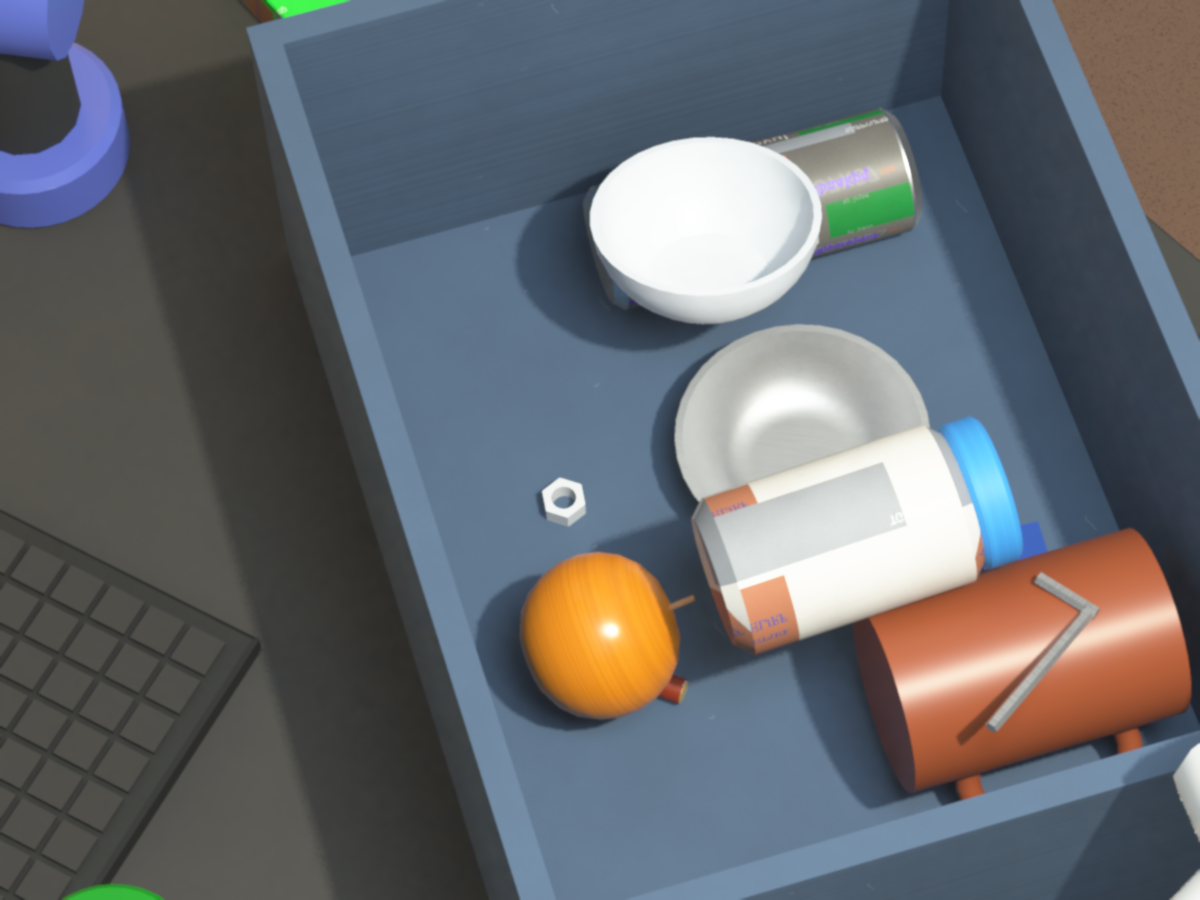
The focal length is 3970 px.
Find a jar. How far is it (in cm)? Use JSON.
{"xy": [856, 533], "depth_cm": 146.1}
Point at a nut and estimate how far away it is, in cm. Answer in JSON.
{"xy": [560, 491], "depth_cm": 161.9}
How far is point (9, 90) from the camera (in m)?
1.626
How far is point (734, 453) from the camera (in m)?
1.625
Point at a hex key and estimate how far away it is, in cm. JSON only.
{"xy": [1052, 651], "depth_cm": 147.2}
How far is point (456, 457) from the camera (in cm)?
163.2
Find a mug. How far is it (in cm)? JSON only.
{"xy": [999, 639], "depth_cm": 148.5}
